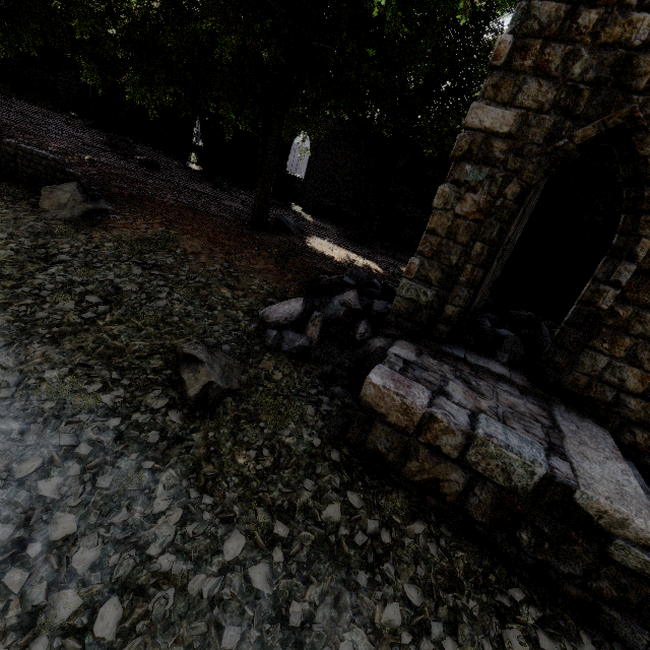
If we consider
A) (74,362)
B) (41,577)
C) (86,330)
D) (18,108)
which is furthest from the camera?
(18,108)

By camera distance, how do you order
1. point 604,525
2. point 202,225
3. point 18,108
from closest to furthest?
point 604,525, point 202,225, point 18,108

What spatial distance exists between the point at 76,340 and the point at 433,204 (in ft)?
20.5

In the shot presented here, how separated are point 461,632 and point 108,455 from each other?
4383 millimetres

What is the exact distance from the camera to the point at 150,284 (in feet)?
21.8

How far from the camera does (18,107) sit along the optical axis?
17.2 metres

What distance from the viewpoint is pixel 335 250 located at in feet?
39.2

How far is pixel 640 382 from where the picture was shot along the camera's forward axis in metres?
4.98

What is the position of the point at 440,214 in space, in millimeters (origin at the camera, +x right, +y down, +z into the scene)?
(2009, -1920, 5664)

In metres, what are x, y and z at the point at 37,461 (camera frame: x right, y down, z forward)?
(-3.19, 1.51, 3.60)

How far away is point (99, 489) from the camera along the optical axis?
3.58 metres

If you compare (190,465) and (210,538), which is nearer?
(210,538)

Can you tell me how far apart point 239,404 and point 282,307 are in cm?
232

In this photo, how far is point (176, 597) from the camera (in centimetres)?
305

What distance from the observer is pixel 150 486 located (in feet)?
12.3

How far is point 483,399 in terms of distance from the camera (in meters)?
4.86

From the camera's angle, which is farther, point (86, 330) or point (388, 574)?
point (86, 330)

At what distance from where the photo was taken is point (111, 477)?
3.66 m

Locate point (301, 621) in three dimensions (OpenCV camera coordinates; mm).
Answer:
(-231, 2864, 3145)

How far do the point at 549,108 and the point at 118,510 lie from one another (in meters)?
7.57

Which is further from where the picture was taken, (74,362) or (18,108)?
(18,108)

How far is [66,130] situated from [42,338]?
54.8 ft

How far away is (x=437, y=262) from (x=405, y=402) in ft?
9.40
